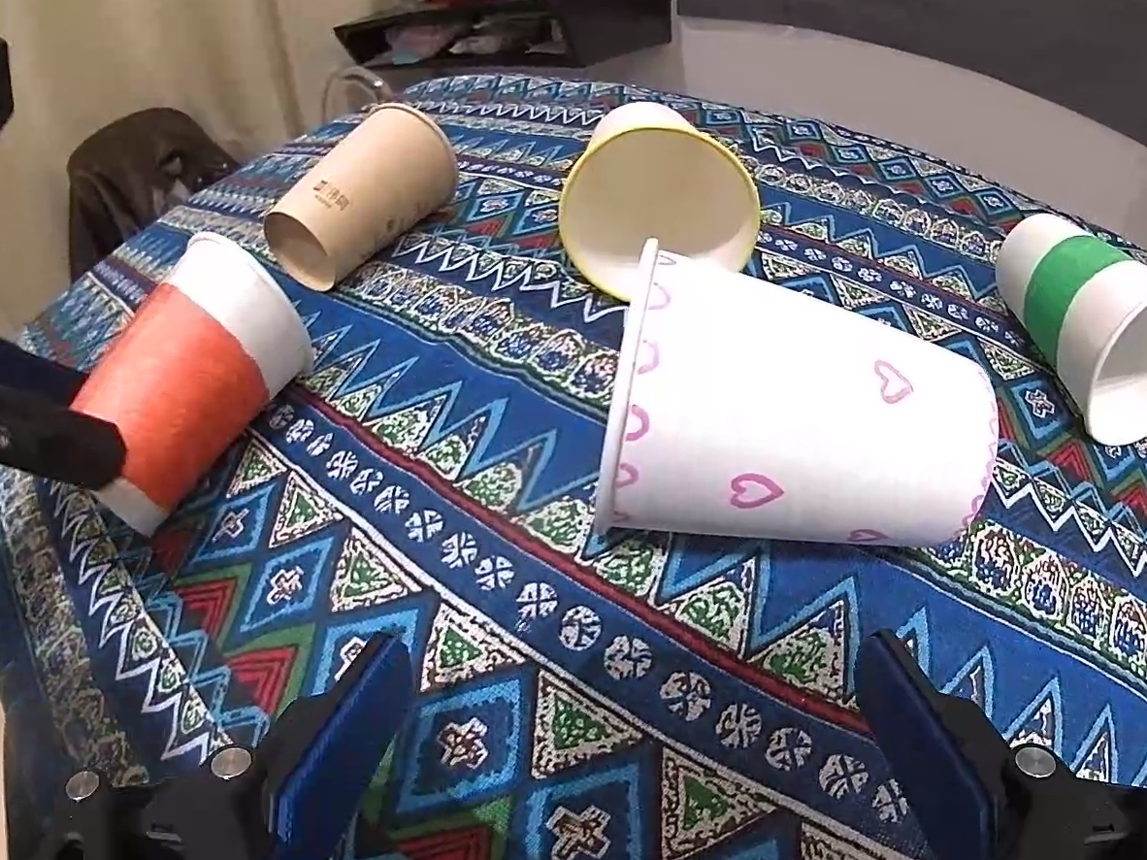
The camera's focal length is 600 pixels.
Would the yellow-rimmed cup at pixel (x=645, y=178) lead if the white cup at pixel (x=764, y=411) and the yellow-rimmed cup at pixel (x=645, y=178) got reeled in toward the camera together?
No
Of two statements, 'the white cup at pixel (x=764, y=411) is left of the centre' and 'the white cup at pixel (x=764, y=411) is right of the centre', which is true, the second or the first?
The second
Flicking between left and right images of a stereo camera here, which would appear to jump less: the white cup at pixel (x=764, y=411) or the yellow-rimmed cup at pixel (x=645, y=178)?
The yellow-rimmed cup
